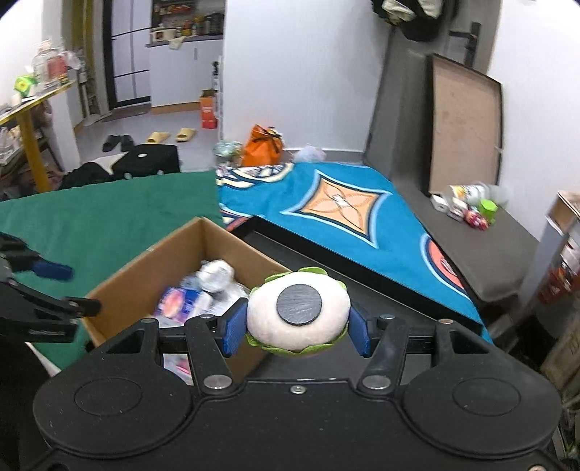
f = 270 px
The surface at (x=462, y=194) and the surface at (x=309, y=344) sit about 0.69 meters from each other.
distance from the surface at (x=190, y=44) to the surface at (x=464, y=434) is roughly 2.74 meters
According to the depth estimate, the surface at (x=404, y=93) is 0.59 meters from the camera.
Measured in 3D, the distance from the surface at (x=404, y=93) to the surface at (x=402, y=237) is 0.40 meters.
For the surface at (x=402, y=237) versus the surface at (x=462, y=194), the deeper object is the surface at (x=462, y=194).
